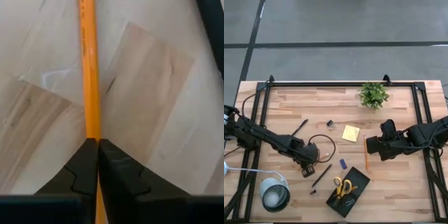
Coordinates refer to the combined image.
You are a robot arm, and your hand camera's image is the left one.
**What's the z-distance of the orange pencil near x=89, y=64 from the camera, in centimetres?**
about 10.7 cm

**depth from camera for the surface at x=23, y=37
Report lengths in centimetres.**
about 9.8 cm

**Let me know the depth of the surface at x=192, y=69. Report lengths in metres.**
about 0.131 m

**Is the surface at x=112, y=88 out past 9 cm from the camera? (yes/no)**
yes

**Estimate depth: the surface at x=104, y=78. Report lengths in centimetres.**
about 11.4 cm

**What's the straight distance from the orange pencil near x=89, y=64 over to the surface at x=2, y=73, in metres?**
about 0.041 m

